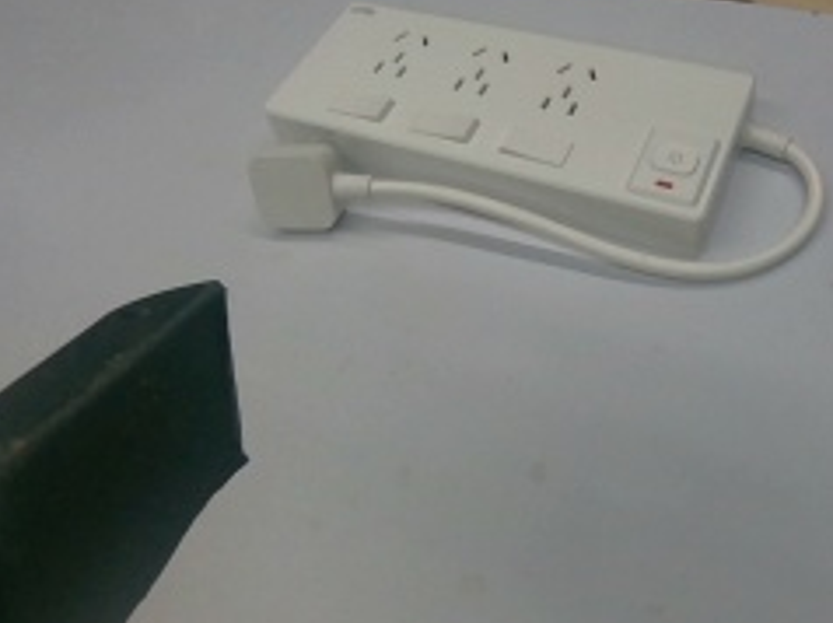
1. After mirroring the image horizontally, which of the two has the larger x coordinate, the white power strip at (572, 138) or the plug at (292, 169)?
The plug.
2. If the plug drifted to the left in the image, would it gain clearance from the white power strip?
Yes.
